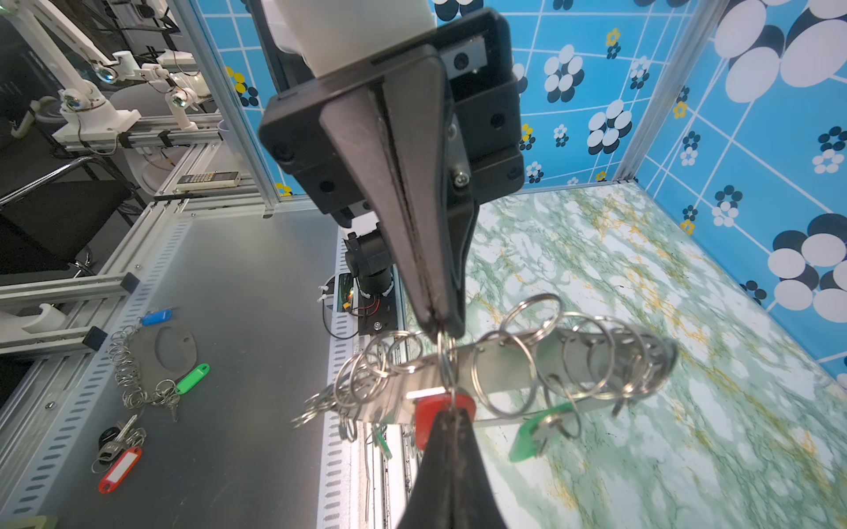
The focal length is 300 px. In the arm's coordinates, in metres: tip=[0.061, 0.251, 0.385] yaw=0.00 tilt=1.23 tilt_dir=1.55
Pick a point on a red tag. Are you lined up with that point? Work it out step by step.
Red tag: at (428, 415)
Where the gripper would land if it went straight down: (426, 524)
Error right in the picture ~ -0.005 m
Error up in the picture ~ 0.001 m
Picture right, in the arm's axes = (cos(yaw), sin(yaw)) = (cos(0.00), sin(0.00)) = (1.000, 0.000)
Picture up, in the arm's axes = (-sin(yaw), cos(yaw)) = (0.000, 1.000)
Move = error right * picture right + error up * picture up = -0.005 * (1.000, 0.000) + 0.001 * (0.000, 1.000) = (-0.005, 0.001) m
Target = tip + move = (0.061, 0.251) + (-0.005, 0.001) = (0.056, 0.252) m
Distance to move = sqrt((-0.005)**2 + 0.001**2) = 0.005 m
Lined up (within 0.02 m)? 0.005 < 0.02, so yes
